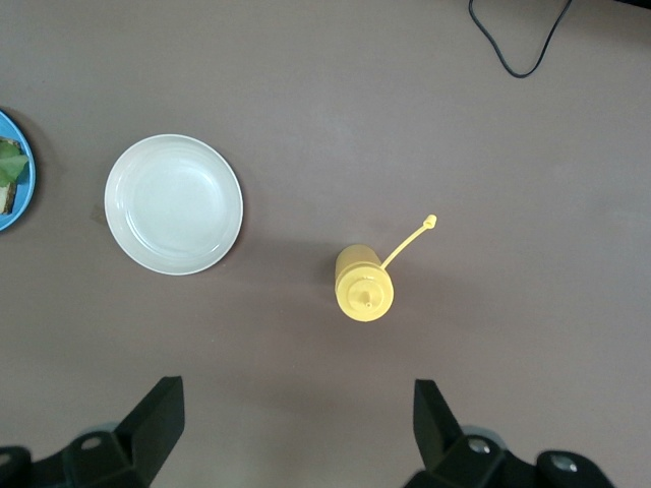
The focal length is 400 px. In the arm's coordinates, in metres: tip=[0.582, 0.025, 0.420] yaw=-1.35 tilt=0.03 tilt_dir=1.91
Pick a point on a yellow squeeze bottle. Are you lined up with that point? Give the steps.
Yellow squeeze bottle: pixel (363, 283)
Going straight down, the gripper lands at: (326, 251)
Gap right in the image ≈ 0.044 m
Gap up in the image ≈ -0.011 m
Image right, in the arm's axes = (cos(yaw), sin(yaw)) = (cos(-1.35), sin(-1.35)) = (0.219, -0.976)
Image up, in the arm's axes = (-sin(yaw), cos(yaw)) = (0.976, 0.219)
Move = gap right * image right + gap up * image up = 0.044 * (0.219, -0.976) + (-0.011) * (0.976, 0.219) = (-0.001, -0.045) m
Target = tip + move = (0.582, 0.025) + (-0.001, -0.045) = (0.581, -0.020) m
Distance to move = sqrt((-0.001)^2 + (-0.045)^2) = 0.045 m
Lined up (within 0.02 m)? 0.045 >= 0.02, so no
